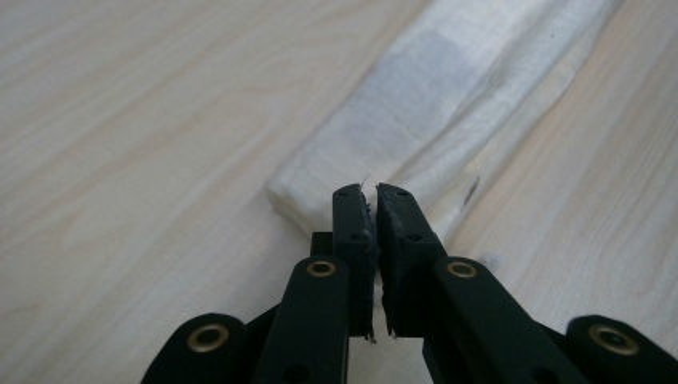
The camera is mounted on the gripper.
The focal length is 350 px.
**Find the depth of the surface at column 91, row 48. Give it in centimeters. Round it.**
It's roughly 19cm from the lens.

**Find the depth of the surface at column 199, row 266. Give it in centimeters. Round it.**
It's roughly 14cm from the lens.

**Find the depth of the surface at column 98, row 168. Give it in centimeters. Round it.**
It's roughly 16cm from the lens.

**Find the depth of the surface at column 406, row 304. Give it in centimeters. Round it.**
It's roughly 8cm from the lens.

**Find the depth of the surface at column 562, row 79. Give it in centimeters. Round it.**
It's roughly 17cm from the lens.

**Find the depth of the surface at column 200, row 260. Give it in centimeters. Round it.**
It's roughly 14cm from the lens.

